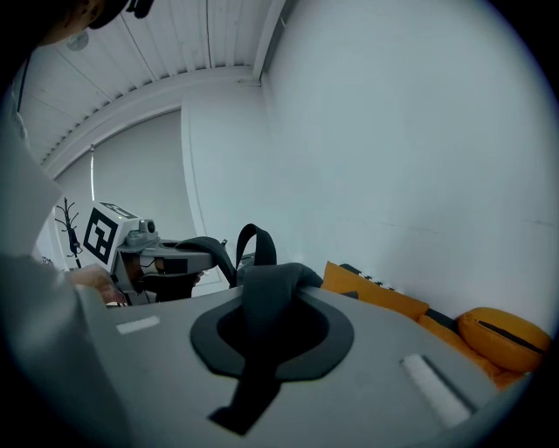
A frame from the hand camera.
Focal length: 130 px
Now find how far the spot at column 376, row 264 is from the spot at column 166, row 232. [m] Return JSON.
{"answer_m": 2.05}

Along the viewing direction, how far away is the spot at column 166, row 232 (m)? Return JSON.
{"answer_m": 1.35}

Report the depth value at the spot at column 221, row 153. [m] Return JSON.
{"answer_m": 1.30}

How far is the spot at column 376, row 264 from me, looking through this camera (m)? Return JSON.
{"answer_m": 0.56}

What's the camera depth reading for the spot at column 170, row 193 (m)? Return JSON.
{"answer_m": 1.30}

Guess how far the spot at column 205, row 174 is from the lens. [m] Return JSON.
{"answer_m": 1.29}

The spot at column 247, row 302 vs the spot at column 355, row 290, which is nearer the lens? Return JSON.
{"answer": "spot at column 247, row 302"}

